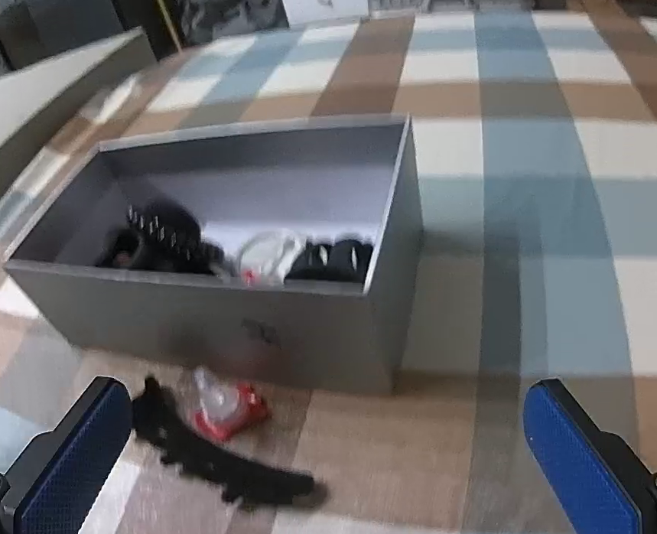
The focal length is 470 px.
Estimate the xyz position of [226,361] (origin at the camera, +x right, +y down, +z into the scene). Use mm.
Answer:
(-42, 39, 188)

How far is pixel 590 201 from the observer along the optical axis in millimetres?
223

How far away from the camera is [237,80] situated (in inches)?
17.07

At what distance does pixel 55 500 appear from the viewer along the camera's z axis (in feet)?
0.23

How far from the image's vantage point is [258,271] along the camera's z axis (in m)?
0.23

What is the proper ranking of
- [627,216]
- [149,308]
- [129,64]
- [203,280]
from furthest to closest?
[129,64] → [627,216] → [149,308] → [203,280]

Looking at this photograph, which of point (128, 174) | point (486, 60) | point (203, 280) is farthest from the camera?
point (486, 60)

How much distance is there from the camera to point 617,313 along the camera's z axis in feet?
0.57

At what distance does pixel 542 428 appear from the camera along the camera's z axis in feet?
0.33

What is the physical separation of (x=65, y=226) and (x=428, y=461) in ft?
0.70

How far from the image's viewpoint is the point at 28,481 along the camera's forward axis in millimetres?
66

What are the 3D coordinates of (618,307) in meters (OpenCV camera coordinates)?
(0.125, 0.019, 0.177)

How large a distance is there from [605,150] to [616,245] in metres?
0.08

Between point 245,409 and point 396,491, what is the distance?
0.218 feet

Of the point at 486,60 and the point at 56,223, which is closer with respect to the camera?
the point at 56,223

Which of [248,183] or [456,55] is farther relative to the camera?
[456,55]

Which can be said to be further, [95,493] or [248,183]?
[248,183]

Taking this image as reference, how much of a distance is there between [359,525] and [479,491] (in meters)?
0.04

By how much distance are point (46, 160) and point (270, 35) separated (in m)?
0.30

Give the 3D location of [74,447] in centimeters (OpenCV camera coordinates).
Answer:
(-5.1, 3.7, 8.0)

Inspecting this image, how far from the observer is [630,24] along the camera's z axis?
1.227ft

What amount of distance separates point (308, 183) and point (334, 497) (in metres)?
0.15

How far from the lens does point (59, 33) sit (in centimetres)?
167.2
